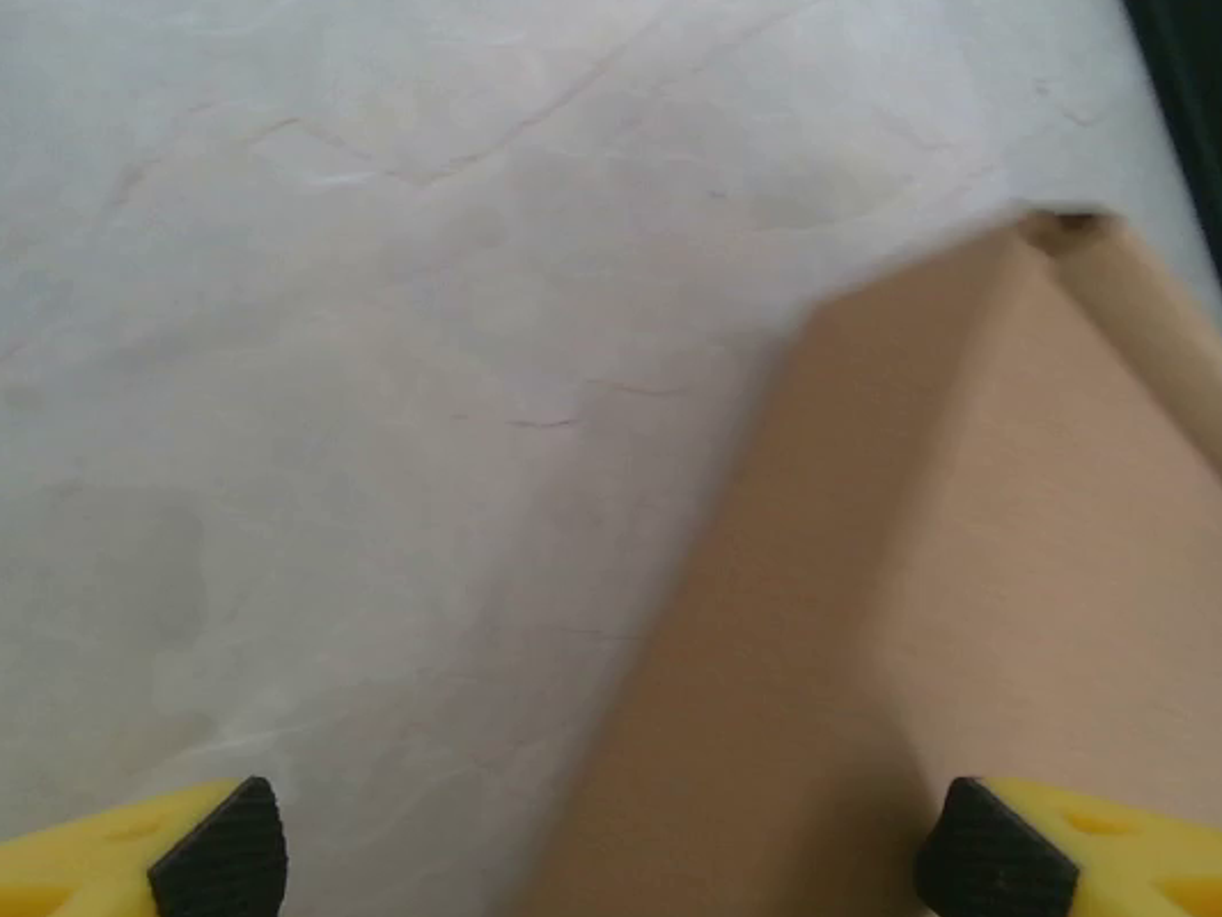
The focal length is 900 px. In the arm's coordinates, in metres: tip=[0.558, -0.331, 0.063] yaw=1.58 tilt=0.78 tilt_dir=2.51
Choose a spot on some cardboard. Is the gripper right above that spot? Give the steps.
Cardboard: at (1009, 542)
Where the gripper would land: (473, 776)
Gap right in the picture ≈ 0.050 m
Gap up in the picture ≈ 0.030 m
Picture right, in the arm's axes = (cos(yaw), sin(yaw)) = (cos(1.58), sin(1.58)) = (-0.009, 1.000)
Picture up, in the arm's axes = (-sin(yaw), cos(yaw)) = (-1.000, -0.009)
Move = gap right * picture right + gap up * picture up = 0.050 * (-0.009, 1.000) + 0.030 * (-1.000, -0.009) = (-0.030, 0.050) m
Goal = tip + move = (0.558, -0.331) + (-0.030, 0.050) = (0.528, -0.281) m
Distance to move = sqrt((-0.030)^2 + 0.050^2) = 0.058 m
Lined up (within 0.02 m)? 0.058 >= 0.02, so no
